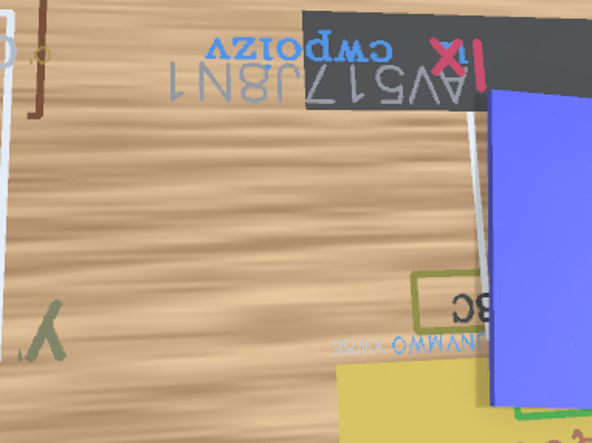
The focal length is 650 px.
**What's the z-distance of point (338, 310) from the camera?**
17.1 cm

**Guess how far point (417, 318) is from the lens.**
17.2 cm

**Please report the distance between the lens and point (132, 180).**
17.9 cm

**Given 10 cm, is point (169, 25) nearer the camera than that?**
no

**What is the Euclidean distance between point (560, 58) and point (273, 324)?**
11.6 cm

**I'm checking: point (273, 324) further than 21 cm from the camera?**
no

